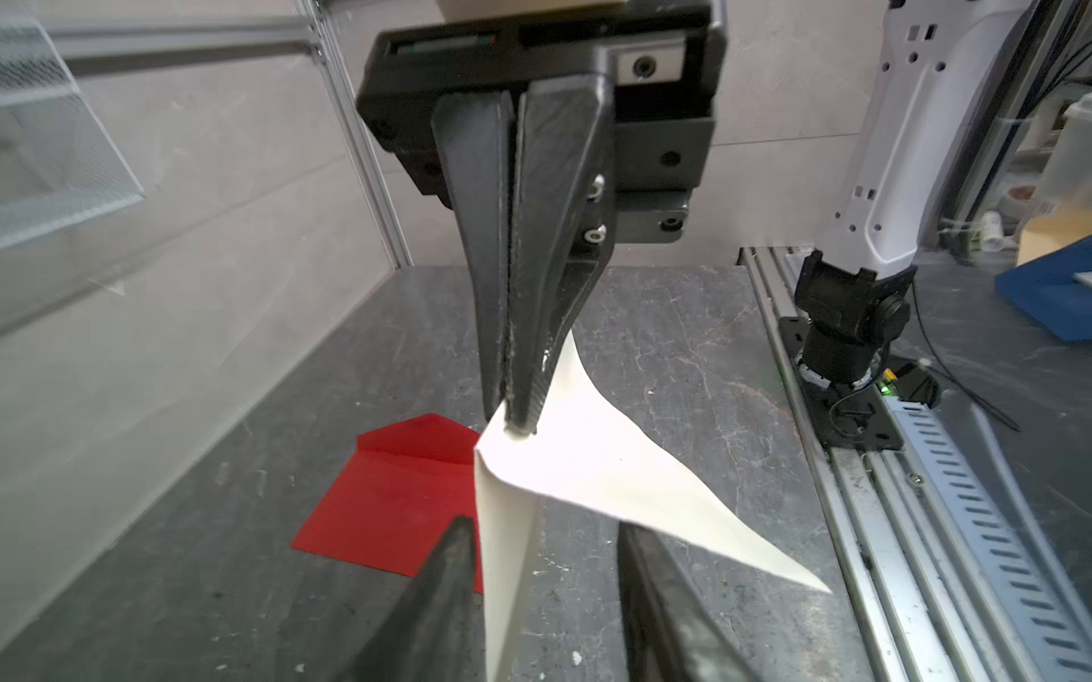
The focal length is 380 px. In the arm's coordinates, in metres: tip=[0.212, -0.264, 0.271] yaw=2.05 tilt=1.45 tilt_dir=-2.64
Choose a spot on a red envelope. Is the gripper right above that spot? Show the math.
Red envelope: at (402, 490)
Where the gripper would land: (542, 543)
Error right in the image ≈ -0.198 m
Error up in the image ≈ 0.203 m
Image right, in the arm's axes = (cos(yaw), sin(yaw)) = (cos(2.05), sin(2.05)) = (-0.461, 0.887)
Image up, in the arm's axes = (-sin(yaw), cos(yaw)) = (-0.887, -0.461)
Move = error right * image right + error up * image up = -0.198 * (-0.461, 0.887) + 0.203 * (-0.887, -0.461) = (-0.089, -0.269) m
New position = tip + move = (0.212, -0.264) + (-0.089, -0.269) = (0.123, -0.533) m
Length of the move = sqrt((-0.089)^2 + (-0.269)^2) = 0.283 m
Lined up (within 0.02 m)? 0.283 >= 0.02, so no
